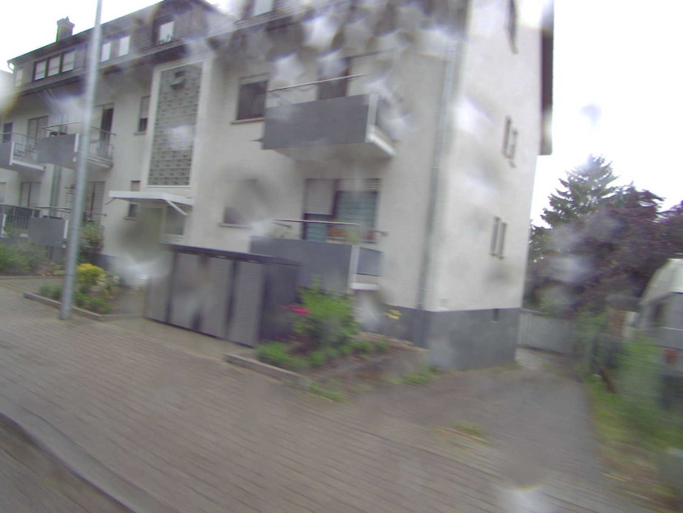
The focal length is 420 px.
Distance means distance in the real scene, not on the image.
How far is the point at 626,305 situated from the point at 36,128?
2531 centimetres

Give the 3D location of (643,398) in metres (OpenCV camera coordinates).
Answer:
(3.29, 1.49, 4.72)

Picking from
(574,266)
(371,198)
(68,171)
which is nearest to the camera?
(371,198)

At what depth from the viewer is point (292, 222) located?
34.5ft

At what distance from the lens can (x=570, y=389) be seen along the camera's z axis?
38.6 ft

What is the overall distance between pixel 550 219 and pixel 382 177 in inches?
1552

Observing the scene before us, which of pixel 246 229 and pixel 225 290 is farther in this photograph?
pixel 246 229

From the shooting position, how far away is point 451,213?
28.7 feet

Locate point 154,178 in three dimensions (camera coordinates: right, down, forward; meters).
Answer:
(-5.69, -2.29, 12.61)

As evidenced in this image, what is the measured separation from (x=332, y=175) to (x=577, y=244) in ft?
50.4

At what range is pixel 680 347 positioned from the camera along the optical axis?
741 centimetres

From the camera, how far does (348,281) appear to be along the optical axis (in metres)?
8.04

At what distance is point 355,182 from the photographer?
9.73 m

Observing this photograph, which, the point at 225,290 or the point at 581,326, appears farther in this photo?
the point at 581,326

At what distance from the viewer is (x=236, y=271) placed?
6.44 metres

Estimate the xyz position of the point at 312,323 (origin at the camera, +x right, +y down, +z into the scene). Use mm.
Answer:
(-439, 956, 6213)

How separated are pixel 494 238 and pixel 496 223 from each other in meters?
0.51

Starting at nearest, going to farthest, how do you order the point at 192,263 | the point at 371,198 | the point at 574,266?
1. the point at 192,263
2. the point at 371,198
3. the point at 574,266

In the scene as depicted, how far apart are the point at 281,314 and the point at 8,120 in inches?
855

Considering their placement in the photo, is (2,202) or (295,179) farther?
(2,202)

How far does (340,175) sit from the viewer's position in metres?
9.88

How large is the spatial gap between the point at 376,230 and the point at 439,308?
81.7 inches

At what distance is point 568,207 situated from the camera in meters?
39.7
